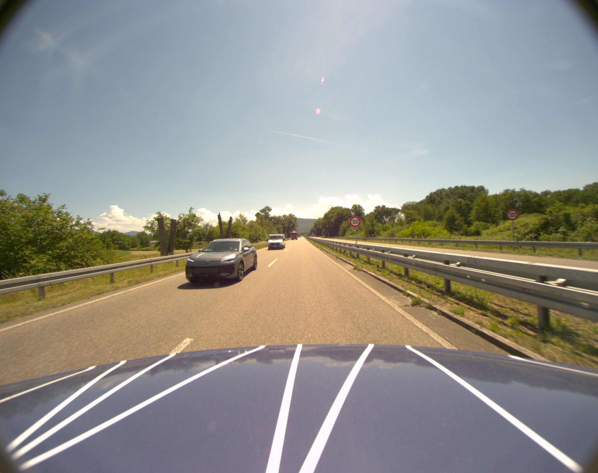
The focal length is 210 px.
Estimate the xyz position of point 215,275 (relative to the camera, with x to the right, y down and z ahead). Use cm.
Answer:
(-264, 124, 670)

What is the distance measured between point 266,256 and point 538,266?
16.3 meters

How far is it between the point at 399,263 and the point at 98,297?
30.3 ft

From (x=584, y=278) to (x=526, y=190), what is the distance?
301ft

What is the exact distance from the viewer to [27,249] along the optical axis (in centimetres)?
859

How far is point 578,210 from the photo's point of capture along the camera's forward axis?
46.0 ft

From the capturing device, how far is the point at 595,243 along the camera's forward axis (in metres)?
11.4

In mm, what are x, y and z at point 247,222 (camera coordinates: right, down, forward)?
(-15997, -4173, 65212)

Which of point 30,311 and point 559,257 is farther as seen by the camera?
point 559,257

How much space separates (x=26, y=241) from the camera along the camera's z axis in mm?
8616

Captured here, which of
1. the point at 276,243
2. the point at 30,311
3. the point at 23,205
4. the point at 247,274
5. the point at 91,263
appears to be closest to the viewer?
the point at 30,311

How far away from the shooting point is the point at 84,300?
5.91 metres

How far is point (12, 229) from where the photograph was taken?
8.26 meters

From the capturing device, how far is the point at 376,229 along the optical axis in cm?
5065

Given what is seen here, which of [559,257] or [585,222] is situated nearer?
[559,257]

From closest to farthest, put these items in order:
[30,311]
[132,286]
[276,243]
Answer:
[30,311], [132,286], [276,243]

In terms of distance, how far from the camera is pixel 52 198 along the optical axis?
9703mm

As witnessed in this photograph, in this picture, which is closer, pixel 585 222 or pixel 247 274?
pixel 247 274

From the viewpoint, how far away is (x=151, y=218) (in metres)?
37.0

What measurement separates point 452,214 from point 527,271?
78.9 metres

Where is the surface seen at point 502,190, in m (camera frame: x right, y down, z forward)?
(74.31, -16.54, 76.84)

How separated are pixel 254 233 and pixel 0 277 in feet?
156

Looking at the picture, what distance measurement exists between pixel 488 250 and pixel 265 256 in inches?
661
